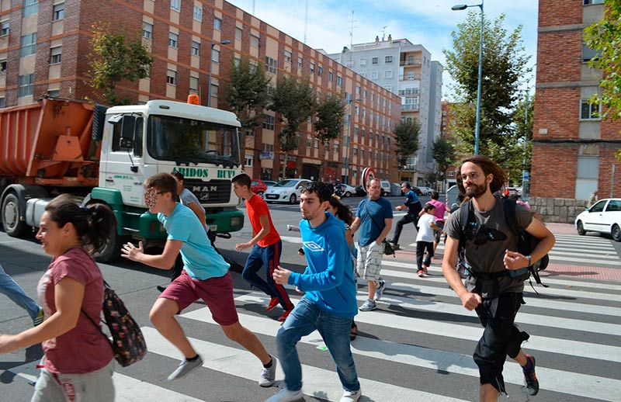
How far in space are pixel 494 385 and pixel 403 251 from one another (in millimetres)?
9838

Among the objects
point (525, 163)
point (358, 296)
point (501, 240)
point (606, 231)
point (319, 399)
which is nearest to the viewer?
point (501, 240)

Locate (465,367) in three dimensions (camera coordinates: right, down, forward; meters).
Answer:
(1.41, 1.52, 4.40)

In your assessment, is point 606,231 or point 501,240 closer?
point 501,240

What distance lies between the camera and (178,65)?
36.0m

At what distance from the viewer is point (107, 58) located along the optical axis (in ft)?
90.5

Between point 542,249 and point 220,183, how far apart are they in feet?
22.5

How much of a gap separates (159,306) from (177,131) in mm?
5574

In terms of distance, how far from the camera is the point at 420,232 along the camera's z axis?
30.5 feet

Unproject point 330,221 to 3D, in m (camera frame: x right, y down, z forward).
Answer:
(0.13, 0.14, 3.27)

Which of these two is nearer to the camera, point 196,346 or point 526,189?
point 196,346

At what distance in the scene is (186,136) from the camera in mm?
8680

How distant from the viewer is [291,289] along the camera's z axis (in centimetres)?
776

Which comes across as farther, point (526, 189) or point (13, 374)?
point (526, 189)

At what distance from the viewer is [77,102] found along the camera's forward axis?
10320 mm

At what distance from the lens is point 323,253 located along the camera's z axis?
3.23 meters

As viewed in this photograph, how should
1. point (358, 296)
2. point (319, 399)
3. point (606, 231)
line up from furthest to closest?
point (606, 231) → point (358, 296) → point (319, 399)

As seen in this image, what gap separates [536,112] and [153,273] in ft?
74.3

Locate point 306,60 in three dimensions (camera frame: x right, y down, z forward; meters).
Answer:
(-0.46, -15.02, 51.72)

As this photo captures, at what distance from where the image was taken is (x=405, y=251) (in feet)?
41.5

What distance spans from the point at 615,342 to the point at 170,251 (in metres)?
4.91

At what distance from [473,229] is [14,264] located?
26.6 ft

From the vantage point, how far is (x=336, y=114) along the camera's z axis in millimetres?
49031
